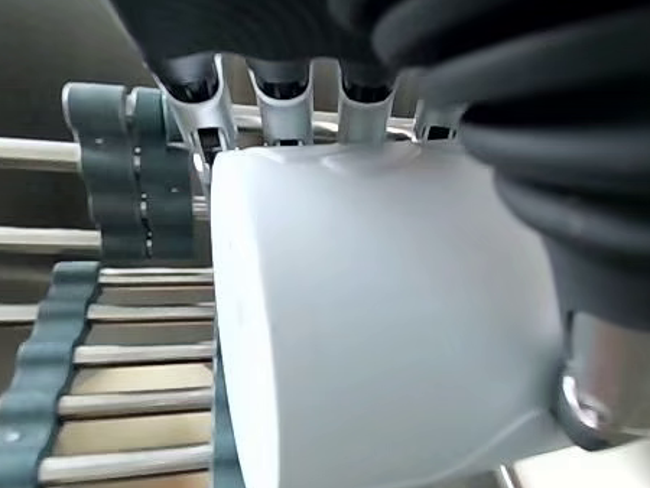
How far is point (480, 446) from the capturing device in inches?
3.66

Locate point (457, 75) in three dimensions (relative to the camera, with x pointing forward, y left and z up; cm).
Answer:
(5.7, -1.7, 2.1)

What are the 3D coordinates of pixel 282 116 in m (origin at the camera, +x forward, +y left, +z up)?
(0.140, 0.013, 0.039)

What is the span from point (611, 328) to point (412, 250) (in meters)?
0.037

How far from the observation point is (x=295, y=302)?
3.36 inches

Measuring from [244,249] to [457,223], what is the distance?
0.141ft

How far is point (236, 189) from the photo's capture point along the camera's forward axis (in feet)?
0.318

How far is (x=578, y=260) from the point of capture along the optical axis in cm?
6.0

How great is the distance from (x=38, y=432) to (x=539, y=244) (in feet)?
0.534

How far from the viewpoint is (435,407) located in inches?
3.53

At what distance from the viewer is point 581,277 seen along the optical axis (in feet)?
0.208

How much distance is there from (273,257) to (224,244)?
0.018 metres

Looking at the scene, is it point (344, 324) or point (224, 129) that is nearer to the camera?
point (344, 324)

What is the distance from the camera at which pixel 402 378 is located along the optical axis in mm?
88

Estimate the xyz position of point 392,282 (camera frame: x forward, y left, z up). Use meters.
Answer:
(0.087, -0.013, -0.007)

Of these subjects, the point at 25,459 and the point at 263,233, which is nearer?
the point at 263,233

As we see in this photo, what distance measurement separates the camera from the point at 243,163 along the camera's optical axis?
3.96 inches

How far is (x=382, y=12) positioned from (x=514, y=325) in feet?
0.214

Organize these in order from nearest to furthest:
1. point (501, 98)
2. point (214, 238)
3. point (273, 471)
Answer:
point (501, 98) → point (273, 471) → point (214, 238)

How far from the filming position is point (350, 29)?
0.063 metres

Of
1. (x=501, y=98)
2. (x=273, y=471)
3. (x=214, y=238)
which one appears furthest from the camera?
(x=214, y=238)

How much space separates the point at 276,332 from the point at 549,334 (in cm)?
5.3

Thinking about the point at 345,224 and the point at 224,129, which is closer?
the point at 345,224
